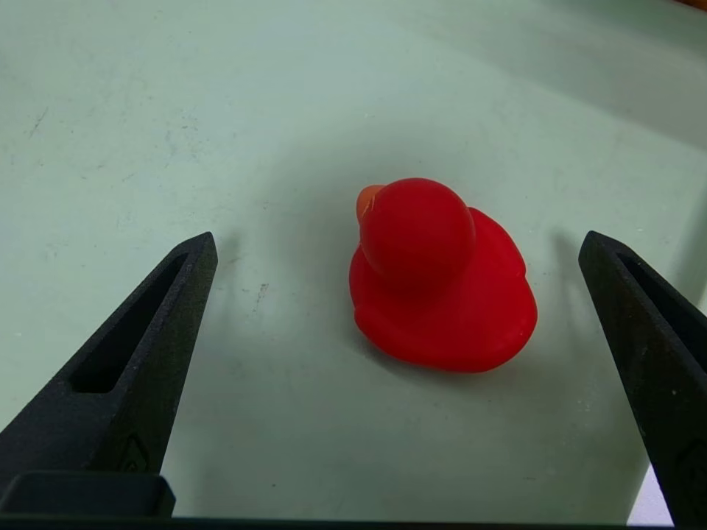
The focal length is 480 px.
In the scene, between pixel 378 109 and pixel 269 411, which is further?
pixel 378 109

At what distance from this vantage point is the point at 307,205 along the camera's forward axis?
15.7 cm

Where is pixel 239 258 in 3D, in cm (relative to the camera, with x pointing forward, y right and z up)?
(15.2, -3.6, 0.2)

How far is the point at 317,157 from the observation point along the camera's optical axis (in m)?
0.163

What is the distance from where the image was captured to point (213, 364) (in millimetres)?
141

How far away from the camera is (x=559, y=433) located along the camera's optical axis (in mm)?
127

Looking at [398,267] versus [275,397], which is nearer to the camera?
[398,267]

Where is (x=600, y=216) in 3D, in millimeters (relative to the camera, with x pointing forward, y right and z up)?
(148, 77, 15)

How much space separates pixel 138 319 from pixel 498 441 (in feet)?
0.313

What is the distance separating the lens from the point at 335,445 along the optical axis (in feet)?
0.427

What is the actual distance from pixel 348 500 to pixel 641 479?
75 millimetres

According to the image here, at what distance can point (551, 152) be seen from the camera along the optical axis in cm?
15.8

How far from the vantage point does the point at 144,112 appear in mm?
176

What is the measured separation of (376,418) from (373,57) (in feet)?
0.420

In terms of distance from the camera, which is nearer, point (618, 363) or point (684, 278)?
point (618, 363)

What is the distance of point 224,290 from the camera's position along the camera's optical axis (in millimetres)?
149
